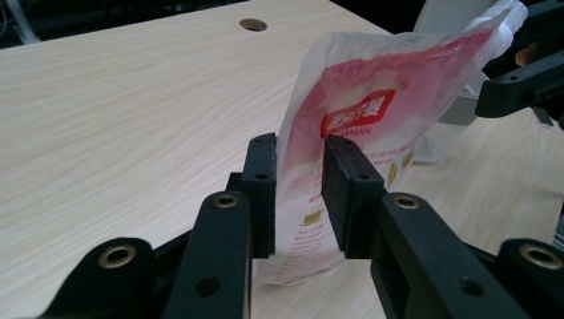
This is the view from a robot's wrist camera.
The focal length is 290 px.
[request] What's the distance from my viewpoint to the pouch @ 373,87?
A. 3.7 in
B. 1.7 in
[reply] A
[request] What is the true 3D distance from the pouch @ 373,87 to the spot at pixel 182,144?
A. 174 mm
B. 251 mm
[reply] B
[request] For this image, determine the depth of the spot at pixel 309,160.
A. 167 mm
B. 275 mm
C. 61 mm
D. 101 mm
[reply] D
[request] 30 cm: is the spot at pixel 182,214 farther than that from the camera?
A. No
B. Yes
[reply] A
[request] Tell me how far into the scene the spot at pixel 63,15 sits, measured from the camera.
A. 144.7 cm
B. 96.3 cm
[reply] A
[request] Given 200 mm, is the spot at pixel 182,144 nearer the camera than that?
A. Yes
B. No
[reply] B
